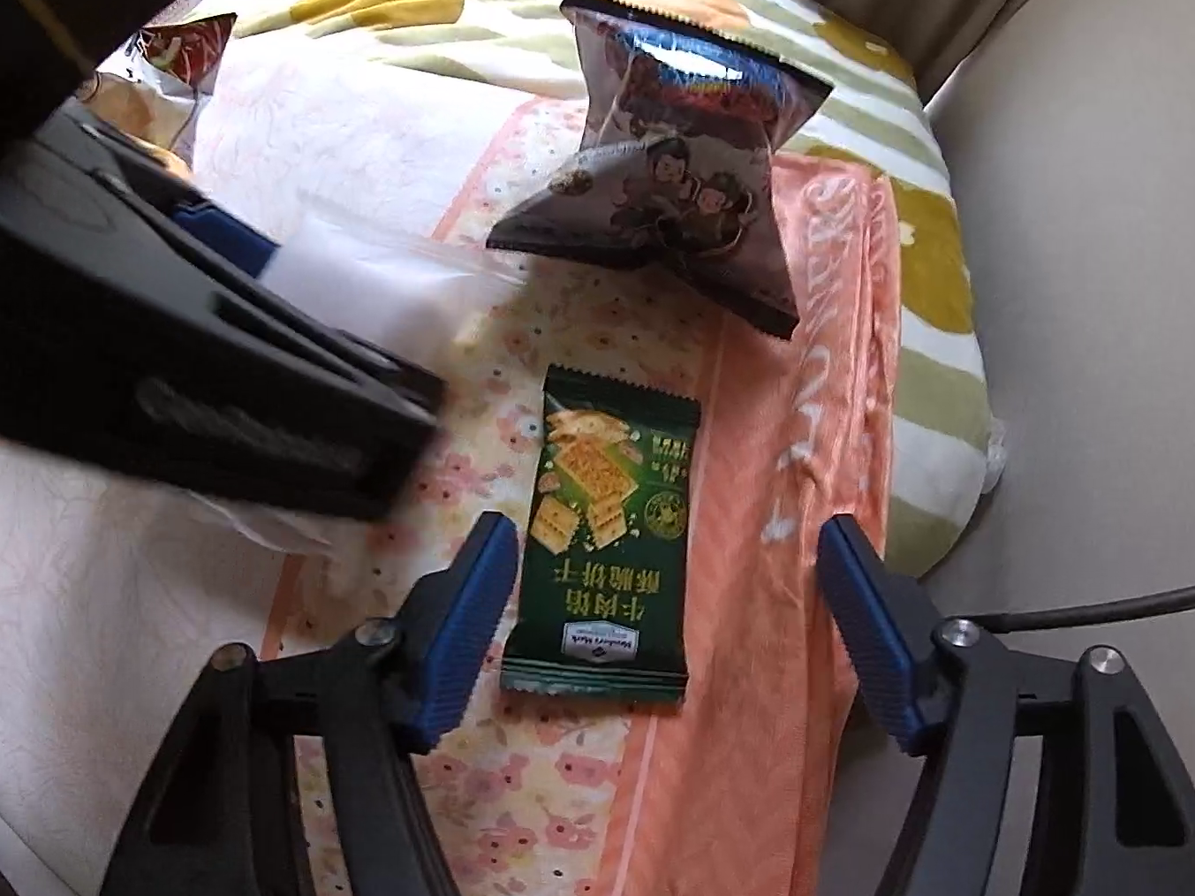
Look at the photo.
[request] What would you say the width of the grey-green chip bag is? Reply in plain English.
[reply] Approximately 4.6 centimetres.
